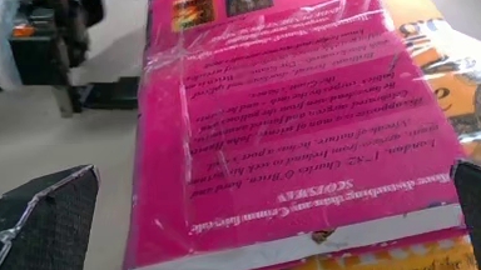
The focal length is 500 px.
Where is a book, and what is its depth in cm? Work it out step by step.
Location: (298, 140)
Edges: (136, 146), (425, 82)
Size in the image = √((425 − 136)² + (146 − 82)²) = 296 px
Real size ≈ 14.4 cm
Depth = focal length × real size / size in the image = 500 × 14.4 / 296 = 24.3 cm
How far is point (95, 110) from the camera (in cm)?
33.9
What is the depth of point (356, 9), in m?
0.28
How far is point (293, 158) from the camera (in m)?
0.22
